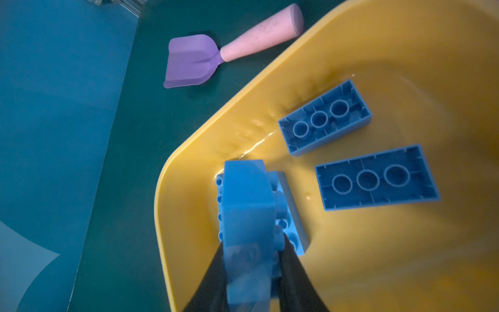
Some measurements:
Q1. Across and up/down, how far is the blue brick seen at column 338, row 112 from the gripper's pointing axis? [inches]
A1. right: 2.8 in, up: 1.8 in

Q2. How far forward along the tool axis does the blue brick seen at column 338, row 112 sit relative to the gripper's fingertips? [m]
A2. 0.071 m

